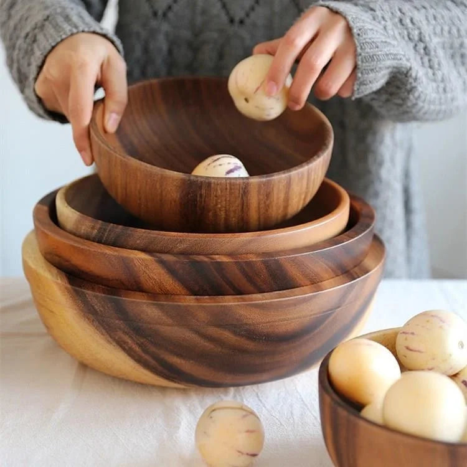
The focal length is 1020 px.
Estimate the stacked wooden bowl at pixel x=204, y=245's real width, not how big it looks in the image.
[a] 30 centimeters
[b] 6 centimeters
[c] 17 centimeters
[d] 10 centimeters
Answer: [a]
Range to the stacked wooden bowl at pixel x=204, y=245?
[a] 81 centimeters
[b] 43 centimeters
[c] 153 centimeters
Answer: [a]
